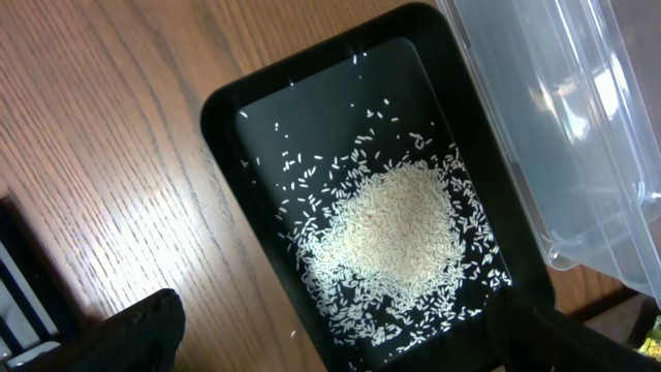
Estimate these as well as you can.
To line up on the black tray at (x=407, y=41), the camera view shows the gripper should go up.
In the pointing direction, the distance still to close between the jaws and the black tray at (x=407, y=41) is twenty-two centimetres.
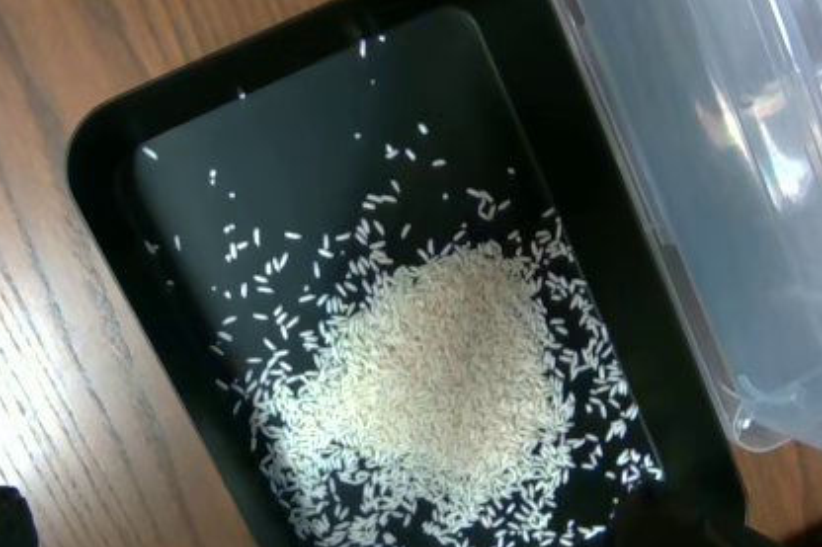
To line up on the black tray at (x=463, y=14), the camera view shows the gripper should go up.
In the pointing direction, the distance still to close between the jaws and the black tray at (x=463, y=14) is twenty-two centimetres.
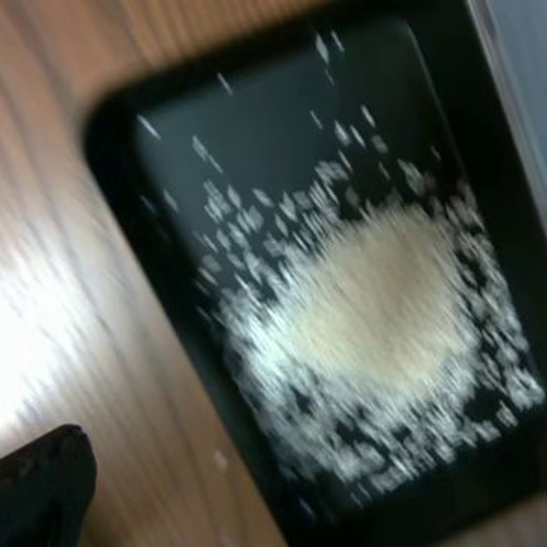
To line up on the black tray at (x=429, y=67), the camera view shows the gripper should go up.
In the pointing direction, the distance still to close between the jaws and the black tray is twenty-one centimetres.
